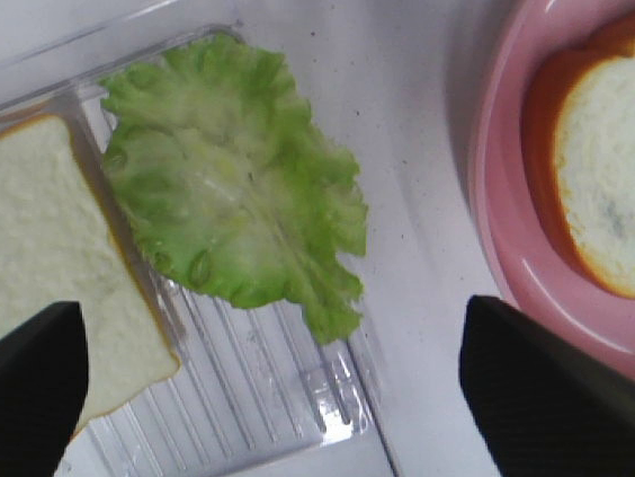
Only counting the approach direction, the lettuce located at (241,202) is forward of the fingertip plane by 8 centimetres.
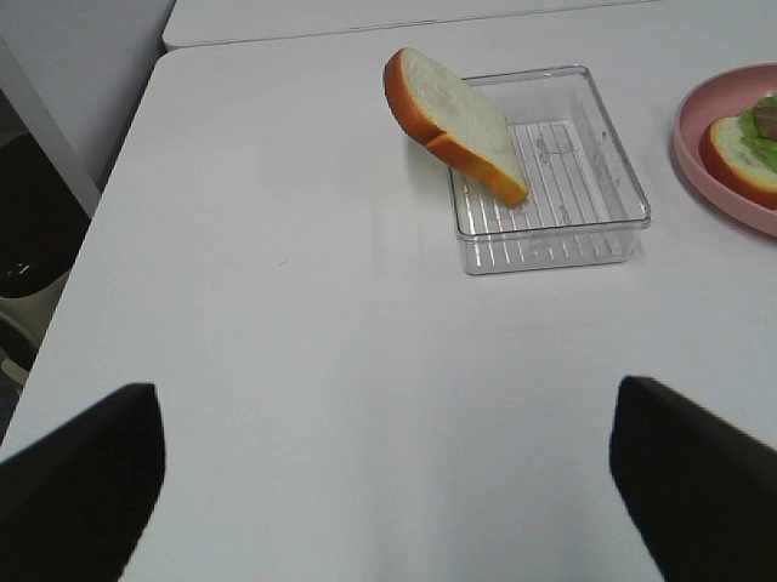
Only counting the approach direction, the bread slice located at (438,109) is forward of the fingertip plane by 35 centimetres.
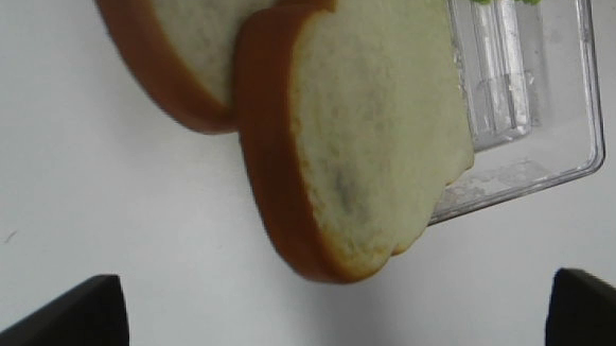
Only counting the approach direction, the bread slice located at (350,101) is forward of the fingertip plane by 6 centimetres.
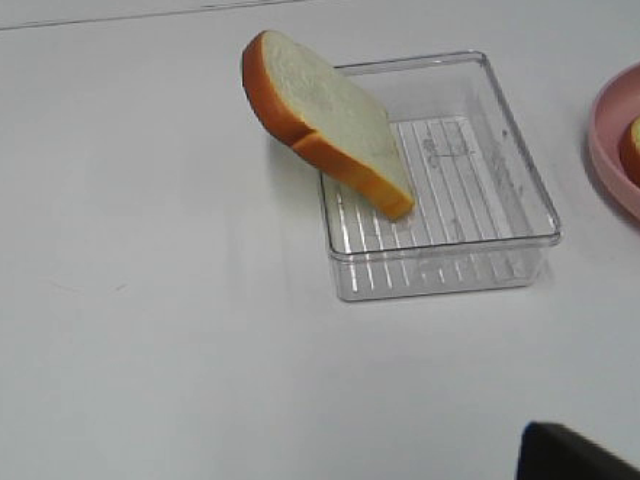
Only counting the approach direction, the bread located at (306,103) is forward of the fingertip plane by 35 centimetres.
